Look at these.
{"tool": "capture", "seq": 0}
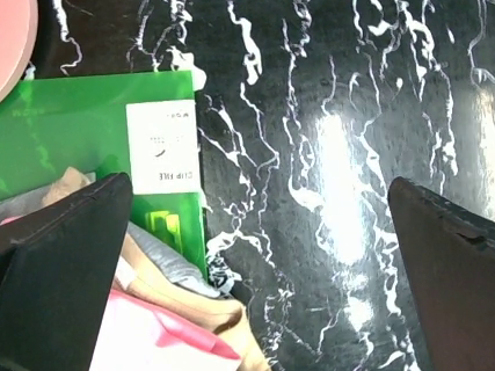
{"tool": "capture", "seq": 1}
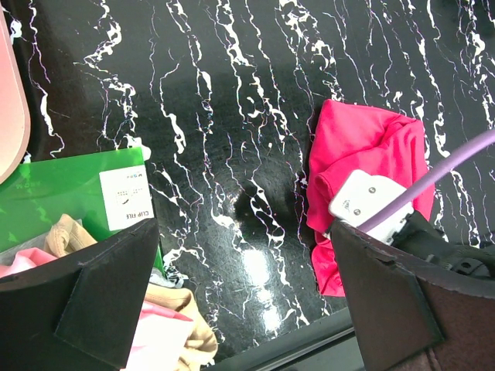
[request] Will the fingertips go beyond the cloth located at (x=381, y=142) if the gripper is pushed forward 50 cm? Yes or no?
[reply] Yes
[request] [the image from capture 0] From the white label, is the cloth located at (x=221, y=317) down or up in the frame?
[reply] Down
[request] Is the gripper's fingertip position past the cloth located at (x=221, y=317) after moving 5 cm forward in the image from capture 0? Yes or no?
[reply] Yes
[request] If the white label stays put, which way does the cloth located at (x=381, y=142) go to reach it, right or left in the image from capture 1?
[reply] Left
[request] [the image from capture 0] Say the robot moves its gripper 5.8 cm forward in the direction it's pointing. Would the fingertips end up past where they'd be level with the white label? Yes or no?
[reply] No
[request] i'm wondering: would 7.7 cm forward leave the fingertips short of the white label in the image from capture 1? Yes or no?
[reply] Yes
